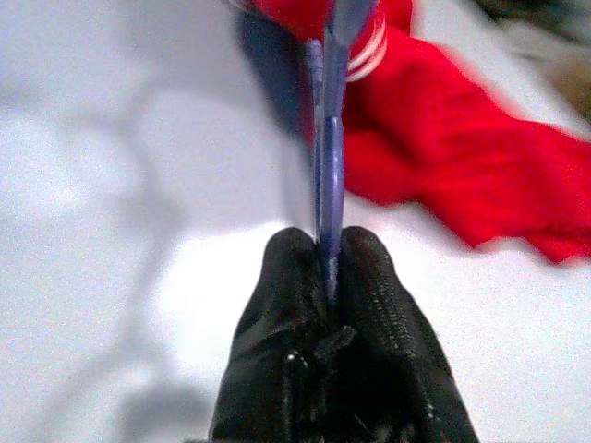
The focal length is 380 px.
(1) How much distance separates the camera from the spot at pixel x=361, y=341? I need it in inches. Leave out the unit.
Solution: 2.5
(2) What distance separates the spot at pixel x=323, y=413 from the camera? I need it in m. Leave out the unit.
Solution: 0.062
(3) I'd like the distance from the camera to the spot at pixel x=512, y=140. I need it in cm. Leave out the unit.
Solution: 25.3
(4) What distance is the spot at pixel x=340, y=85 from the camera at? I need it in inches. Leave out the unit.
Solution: 2.9
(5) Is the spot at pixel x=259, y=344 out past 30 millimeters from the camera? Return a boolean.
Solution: true
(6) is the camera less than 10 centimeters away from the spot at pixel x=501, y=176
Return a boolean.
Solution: false
